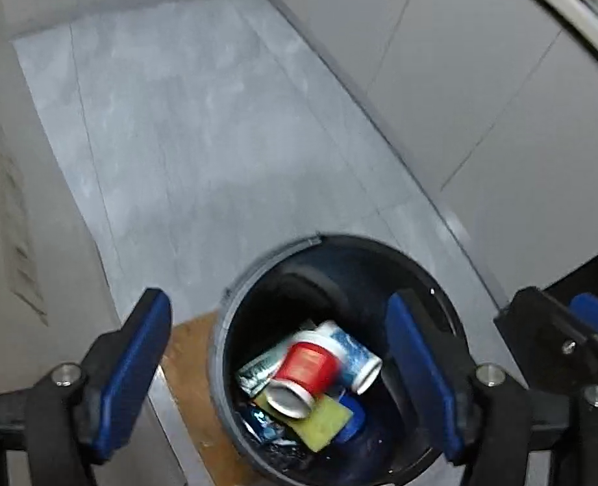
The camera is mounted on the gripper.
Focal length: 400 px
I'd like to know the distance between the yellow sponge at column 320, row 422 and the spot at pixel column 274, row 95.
1214 mm
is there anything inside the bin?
Yes, there are several items lying in it.
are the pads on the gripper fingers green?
No, the gripper finger pads are blue.
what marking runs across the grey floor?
thin dark seam lines
